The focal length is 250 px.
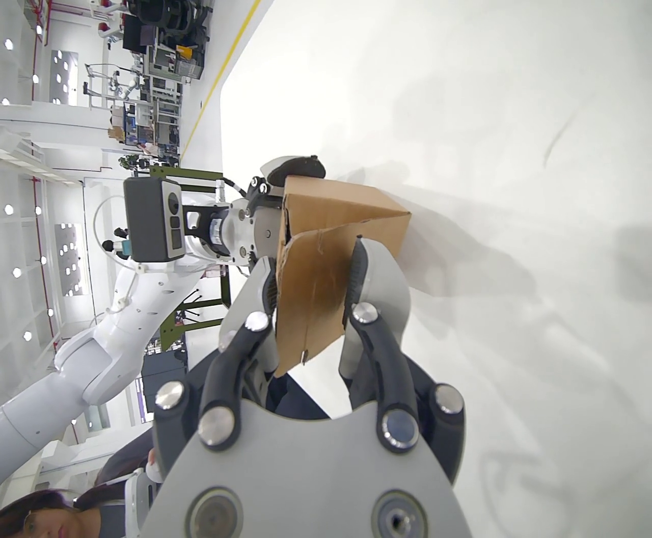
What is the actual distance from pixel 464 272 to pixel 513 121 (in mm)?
95

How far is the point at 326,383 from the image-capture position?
326 millimetres

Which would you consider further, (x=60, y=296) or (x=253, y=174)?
(x=60, y=296)

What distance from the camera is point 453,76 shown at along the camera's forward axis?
0.507ft

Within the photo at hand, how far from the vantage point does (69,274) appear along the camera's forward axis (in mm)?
4829

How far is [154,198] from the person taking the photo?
18.1 centimetres

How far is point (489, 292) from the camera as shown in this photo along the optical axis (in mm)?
150

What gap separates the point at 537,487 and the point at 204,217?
1.186ft

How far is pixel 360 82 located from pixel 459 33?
9.5 cm

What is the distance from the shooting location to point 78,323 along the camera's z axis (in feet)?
15.916

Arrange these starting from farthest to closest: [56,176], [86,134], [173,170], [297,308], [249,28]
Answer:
1. [56,176]
2. [86,134]
3. [249,28]
4. [173,170]
5. [297,308]

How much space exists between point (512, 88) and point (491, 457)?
23.8 cm

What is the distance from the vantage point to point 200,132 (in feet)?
10.862

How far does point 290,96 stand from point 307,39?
0.068 meters

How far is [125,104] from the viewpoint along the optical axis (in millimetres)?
4132

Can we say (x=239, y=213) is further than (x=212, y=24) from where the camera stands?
No

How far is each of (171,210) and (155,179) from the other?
0.026 meters

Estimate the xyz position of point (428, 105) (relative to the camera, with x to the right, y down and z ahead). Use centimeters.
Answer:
(8.3, -11.3, 17.3)

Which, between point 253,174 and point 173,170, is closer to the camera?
point 253,174

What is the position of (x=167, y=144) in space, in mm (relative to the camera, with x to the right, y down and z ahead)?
(-2784, -2131, 4474)

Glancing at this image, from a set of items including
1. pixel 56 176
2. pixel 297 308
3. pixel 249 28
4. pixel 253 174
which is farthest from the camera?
pixel 56 176

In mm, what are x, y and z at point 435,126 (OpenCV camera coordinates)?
(86, -96, 170)

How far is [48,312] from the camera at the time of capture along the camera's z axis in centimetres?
458.2
